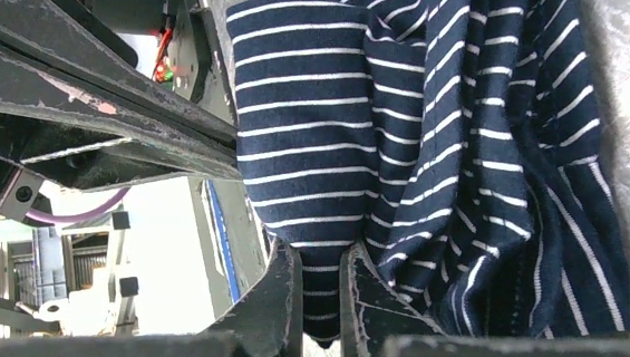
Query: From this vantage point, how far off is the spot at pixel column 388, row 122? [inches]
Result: 4.9 in
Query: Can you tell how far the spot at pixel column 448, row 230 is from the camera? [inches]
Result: 4.5 in
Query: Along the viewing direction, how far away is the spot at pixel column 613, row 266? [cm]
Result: 9.3 cm
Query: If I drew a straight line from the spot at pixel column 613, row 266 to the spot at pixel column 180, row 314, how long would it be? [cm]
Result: 43.3 cm
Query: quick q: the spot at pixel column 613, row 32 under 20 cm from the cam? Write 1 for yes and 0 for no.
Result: 1
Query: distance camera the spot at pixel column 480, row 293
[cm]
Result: 11.0 cm
